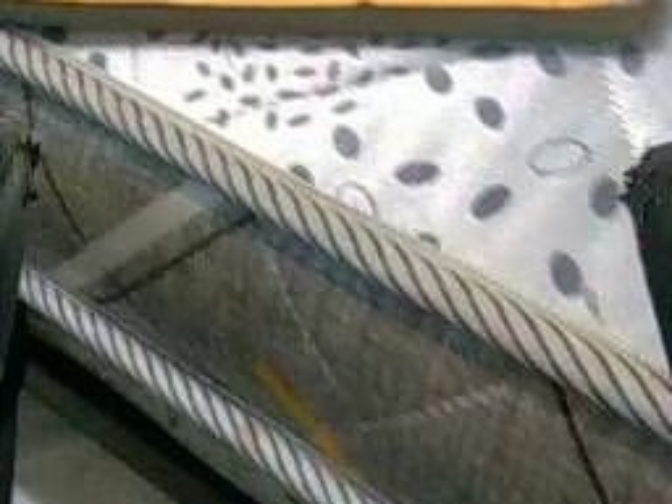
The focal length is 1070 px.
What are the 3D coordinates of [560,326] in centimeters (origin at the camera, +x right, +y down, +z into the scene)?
(4.0, 1.3, 19.6)

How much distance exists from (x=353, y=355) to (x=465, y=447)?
2.8 centimetres

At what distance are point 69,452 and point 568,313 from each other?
1.860 ft

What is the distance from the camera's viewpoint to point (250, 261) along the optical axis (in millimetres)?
230

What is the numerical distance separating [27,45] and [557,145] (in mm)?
132

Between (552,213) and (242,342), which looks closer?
(552,213)

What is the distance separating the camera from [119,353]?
0.936 feet

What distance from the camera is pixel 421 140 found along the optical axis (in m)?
0.22

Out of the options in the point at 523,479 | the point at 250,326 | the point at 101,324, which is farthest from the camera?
the point at 101,324

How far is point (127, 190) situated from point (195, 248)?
0.076ft

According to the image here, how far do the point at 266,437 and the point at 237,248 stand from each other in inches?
2.17

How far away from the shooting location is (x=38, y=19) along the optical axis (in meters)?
0.26

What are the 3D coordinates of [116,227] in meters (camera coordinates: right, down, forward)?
(-0.052, -0.006, 0.253)

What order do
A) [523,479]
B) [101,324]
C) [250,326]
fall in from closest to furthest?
[523,479] → [250,326] → [101,324]

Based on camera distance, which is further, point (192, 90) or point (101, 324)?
point (101, 324)

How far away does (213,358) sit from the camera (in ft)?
0.84

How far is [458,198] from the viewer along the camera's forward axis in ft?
0.71

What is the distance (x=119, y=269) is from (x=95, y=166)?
0.086 ft

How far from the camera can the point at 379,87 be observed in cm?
23.3

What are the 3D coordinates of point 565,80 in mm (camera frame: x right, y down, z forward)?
(48, -36, 225)

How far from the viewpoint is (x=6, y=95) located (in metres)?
0.27

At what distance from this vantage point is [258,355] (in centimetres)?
24.3
